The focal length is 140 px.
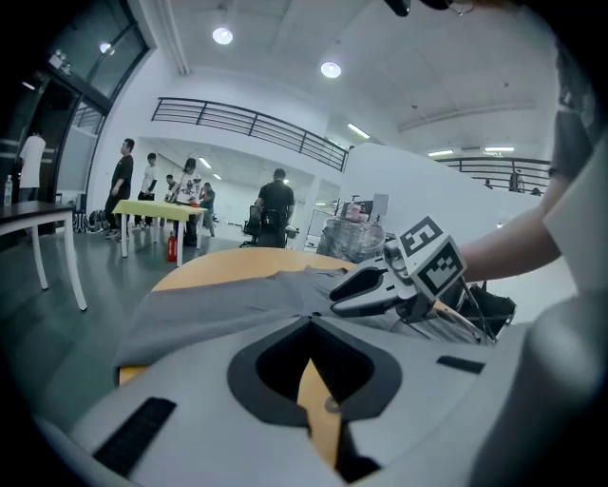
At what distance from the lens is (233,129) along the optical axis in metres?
2.986

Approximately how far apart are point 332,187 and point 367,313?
5.017 metres

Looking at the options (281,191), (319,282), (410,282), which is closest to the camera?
(410,282)

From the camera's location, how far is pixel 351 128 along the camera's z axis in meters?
4.625

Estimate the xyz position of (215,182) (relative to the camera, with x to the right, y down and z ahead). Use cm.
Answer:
(-469.6, -324.6, 627.4)

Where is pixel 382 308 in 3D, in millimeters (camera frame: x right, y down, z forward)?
(103, 87, 175)

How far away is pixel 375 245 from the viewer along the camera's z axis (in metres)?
1.367

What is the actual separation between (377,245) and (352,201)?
7.161 ft

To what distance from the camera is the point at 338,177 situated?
4.282 m

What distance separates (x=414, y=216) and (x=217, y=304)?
2.911 meters

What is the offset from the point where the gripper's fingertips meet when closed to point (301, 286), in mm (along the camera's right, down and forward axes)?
(-22, 54, 255)

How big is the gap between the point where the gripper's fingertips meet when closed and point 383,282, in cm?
12.7

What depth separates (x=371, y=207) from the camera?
267.4cm

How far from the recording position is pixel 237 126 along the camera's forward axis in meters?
2.934

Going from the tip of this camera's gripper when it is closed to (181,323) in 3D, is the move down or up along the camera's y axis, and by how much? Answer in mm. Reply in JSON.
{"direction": "down", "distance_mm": 52}

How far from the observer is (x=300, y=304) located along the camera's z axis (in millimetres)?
281

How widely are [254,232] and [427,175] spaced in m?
3.739

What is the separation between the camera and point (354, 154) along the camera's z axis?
386.3 cm

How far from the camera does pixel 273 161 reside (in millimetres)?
3536

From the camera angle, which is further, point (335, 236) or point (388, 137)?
point (388, 137)

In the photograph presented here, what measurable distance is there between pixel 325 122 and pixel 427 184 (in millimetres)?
3907

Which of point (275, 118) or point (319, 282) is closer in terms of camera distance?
point (319, 282)

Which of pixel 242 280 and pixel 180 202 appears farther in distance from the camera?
pixel 180 202

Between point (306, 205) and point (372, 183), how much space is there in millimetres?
1971

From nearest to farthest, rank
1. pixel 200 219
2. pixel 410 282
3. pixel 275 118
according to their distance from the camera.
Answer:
pixel 410 282 → pixel 200 219 → pixel 275 118

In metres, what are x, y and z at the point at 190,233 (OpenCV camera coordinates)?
(-2.195, -0.226, 2.269)

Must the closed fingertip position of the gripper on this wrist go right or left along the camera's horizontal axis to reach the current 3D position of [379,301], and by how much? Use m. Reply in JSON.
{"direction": "right", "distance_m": 0.087}
